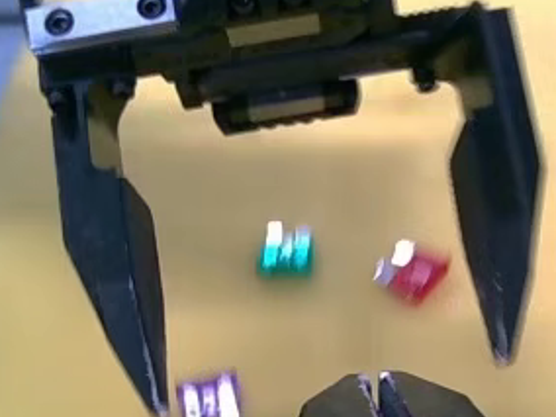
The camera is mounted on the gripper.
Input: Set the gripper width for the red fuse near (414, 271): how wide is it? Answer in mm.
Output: 17 millimetres
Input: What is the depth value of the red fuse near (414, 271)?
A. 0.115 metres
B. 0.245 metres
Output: B. 0.245 metres
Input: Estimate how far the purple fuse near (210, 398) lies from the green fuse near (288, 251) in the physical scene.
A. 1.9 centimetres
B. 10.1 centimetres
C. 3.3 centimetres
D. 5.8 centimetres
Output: D. 5.8 centimetres
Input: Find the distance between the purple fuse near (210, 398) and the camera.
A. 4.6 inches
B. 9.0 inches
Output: B. 9.0 inches
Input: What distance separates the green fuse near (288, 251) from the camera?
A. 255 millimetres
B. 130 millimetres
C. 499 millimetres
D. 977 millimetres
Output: A. 255 millimetres
